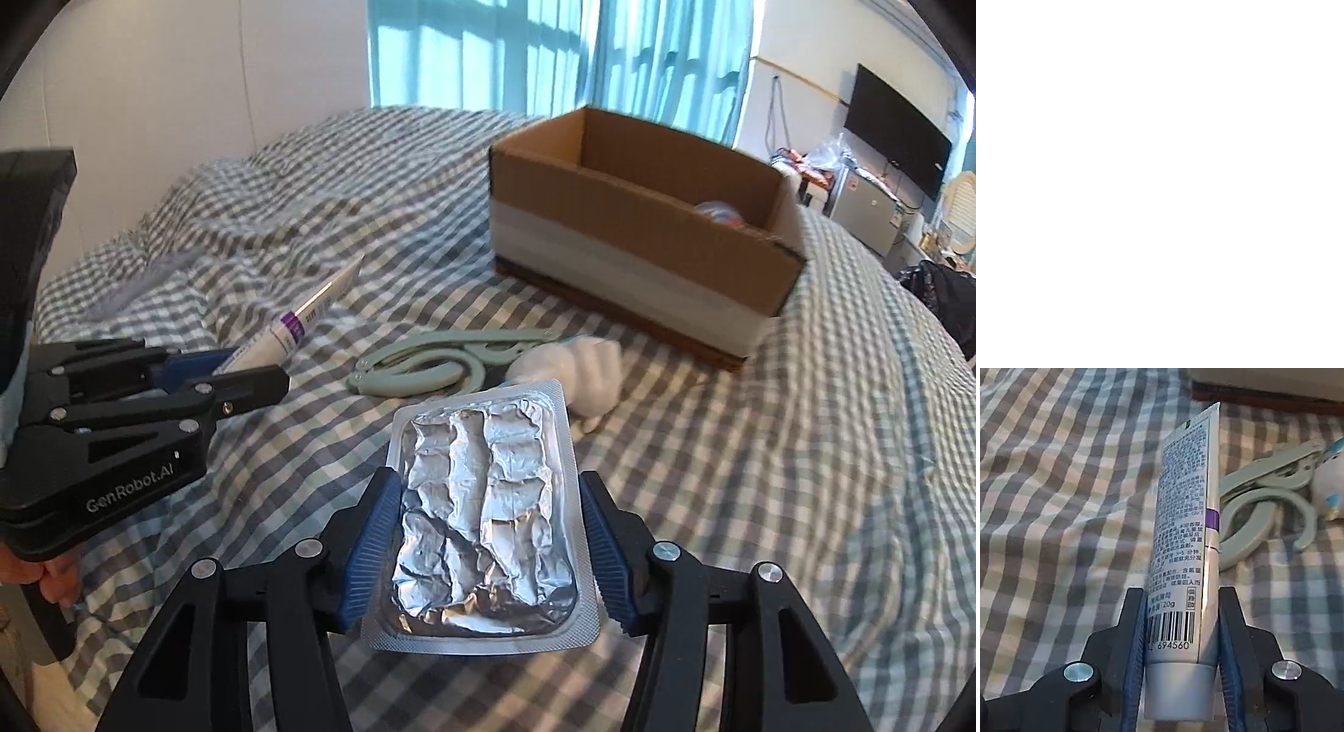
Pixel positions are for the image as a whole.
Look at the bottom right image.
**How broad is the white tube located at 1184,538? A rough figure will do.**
2 centimeters

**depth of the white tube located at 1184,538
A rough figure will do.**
11 centimeters

